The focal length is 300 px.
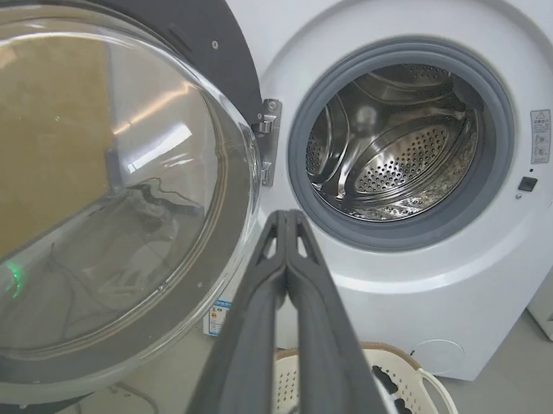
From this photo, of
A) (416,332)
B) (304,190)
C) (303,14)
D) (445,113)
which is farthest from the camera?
(445,113)

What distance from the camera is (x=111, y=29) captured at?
0.208 metres

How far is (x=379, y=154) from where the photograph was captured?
2.660 ft

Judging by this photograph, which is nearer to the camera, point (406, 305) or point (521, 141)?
point (521, 141)

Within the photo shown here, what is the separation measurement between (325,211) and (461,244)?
0.794 ft

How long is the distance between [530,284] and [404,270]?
0.712ft

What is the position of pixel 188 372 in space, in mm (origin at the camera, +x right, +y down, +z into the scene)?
(-184, 345, 632)

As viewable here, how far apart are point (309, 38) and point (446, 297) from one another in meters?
0.491

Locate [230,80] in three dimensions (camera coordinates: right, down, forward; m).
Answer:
(-0.052, -0.141, 0.333)

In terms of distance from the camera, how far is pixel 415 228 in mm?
514

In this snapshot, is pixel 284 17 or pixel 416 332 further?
pixel 416 332

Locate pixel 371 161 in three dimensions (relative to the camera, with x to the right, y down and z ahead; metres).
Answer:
(0.264, -0.127, 0.824)

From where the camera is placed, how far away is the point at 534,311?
826 millimetres

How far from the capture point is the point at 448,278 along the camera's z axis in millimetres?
516

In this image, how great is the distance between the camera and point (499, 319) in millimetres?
532

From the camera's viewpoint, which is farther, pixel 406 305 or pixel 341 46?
pixel 406 305

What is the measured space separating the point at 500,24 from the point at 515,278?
404 millimetres

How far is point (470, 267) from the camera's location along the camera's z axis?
0.501m

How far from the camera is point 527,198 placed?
438 mm

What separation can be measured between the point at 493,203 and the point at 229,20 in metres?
0.464

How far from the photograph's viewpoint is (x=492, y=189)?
0.445m

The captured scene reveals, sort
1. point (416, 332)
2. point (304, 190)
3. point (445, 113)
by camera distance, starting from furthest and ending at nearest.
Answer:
point (445, 113) → point (416, 332) → point (304, 190)

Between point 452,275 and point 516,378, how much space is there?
0.415m
